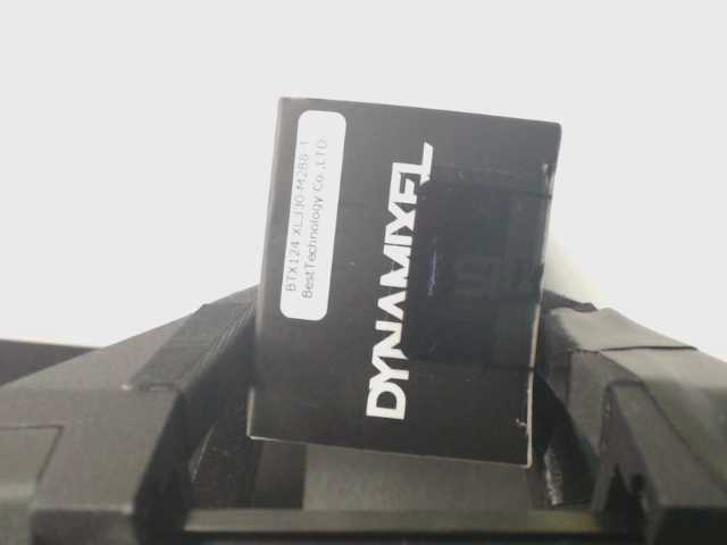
what is distance of the spot at pixel (492, 32) to the camera 17.9cm
Which object lies further away from the lens, the spot at pixel (181, 45) or the spot at pixel (326, 369)? The spot at pixel (181, 45)
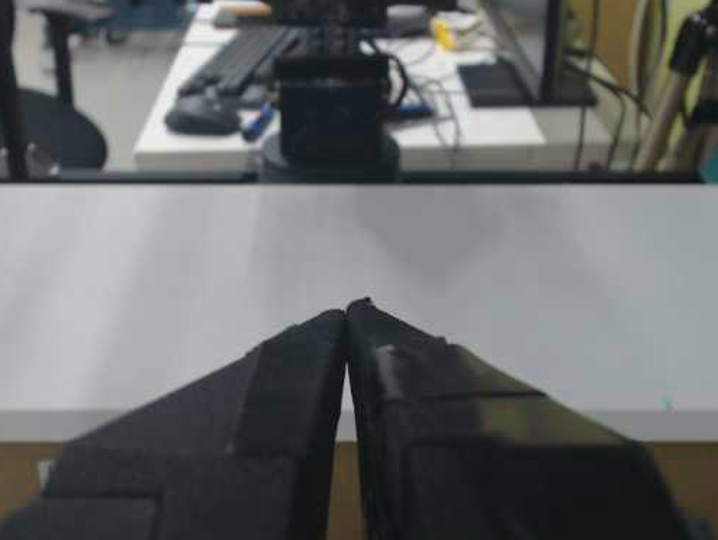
what is distance of the spot at pixel (48, 267) to the camera 46.9cm
Which object lies further away from the lens, the spot at pixel (74, 322) or the spot at pixel (197, 73)? The spot at pixel (197, 73)
